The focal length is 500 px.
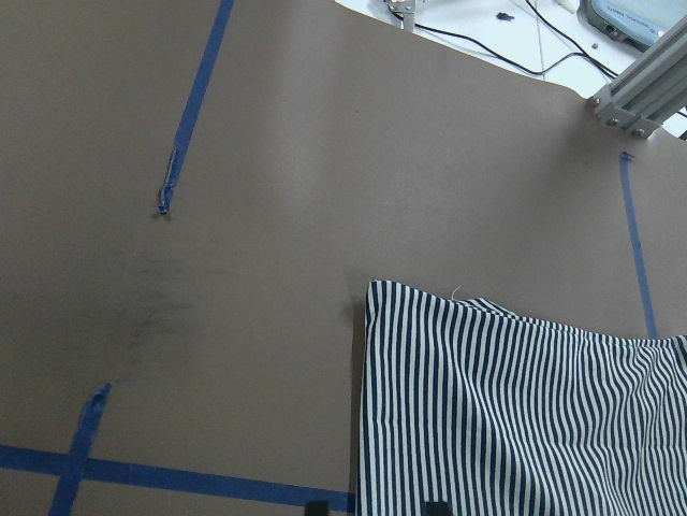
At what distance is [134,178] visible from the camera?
0.319 metres

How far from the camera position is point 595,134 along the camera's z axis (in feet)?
1.627

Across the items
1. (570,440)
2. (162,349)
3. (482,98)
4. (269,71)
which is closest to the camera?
(162,349)

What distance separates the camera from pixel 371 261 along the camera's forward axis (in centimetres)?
35.3

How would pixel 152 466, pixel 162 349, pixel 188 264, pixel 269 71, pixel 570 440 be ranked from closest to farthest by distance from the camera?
pixel 152 466
pixel 162 349
pixel 188 264
pixel 570 440
pixel 269 71

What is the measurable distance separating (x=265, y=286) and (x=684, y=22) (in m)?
0.415

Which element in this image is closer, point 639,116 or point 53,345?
point 53,345

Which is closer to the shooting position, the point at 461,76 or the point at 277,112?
the point at 277,112

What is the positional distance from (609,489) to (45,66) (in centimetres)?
47.4

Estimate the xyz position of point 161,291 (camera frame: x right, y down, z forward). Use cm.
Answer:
(-10.8, 1.8, 29.6)

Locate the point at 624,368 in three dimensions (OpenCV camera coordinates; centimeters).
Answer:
(21.6, 8.2, 38.3)

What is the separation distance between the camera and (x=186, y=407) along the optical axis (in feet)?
0.903

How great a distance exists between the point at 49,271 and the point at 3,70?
0.475 ft

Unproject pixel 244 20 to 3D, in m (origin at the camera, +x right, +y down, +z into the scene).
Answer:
(-0.081, -0.194, 0.404)

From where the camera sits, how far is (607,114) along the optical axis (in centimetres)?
49.2

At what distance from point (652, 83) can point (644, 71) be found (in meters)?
0.014

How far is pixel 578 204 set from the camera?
17.61 inches

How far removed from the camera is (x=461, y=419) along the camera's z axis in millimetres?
319

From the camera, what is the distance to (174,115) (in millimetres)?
347

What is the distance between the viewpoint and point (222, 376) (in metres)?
0.288

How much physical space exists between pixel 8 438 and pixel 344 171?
262mm

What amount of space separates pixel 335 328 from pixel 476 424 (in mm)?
108

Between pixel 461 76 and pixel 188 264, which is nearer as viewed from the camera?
pixel 188 264
